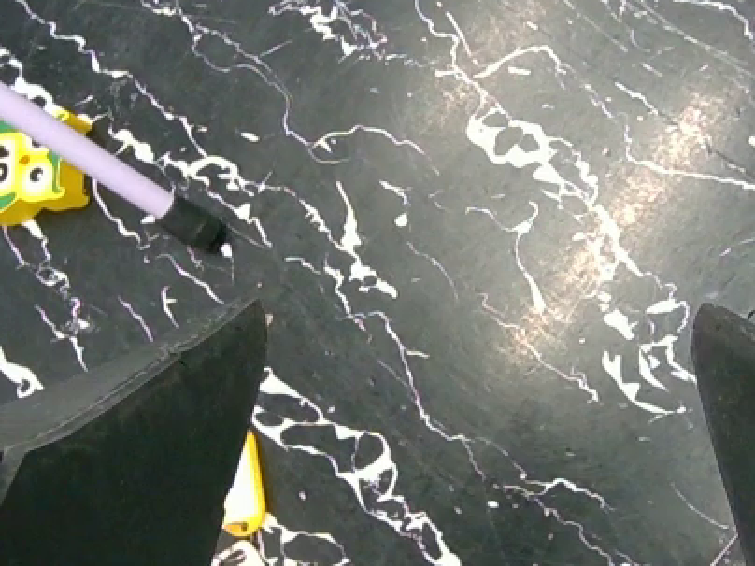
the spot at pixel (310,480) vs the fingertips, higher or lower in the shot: lower
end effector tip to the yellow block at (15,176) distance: 334 millimetres
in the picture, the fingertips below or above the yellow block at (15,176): below
